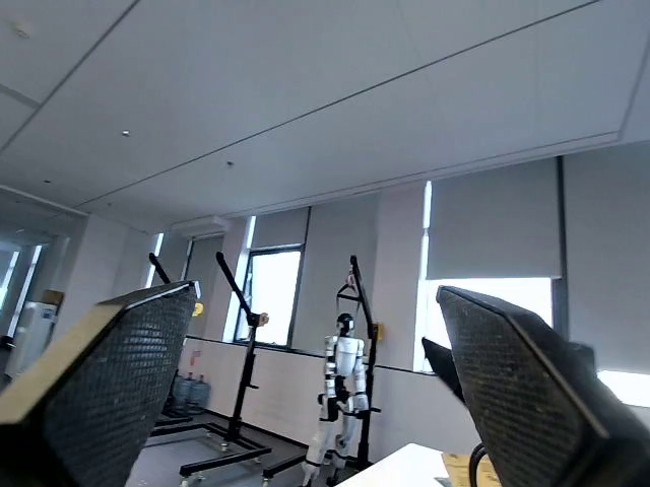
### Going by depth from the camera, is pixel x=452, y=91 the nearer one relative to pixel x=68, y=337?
no

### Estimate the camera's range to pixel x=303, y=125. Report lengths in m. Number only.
2.22

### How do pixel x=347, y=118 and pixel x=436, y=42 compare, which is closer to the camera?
pixel x=436, y=42

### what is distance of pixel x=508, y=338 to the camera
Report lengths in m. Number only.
0.06

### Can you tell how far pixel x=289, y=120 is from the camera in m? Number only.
2.20

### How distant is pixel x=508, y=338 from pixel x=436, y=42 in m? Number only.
1.92

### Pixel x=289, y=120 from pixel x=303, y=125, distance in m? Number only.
0.10

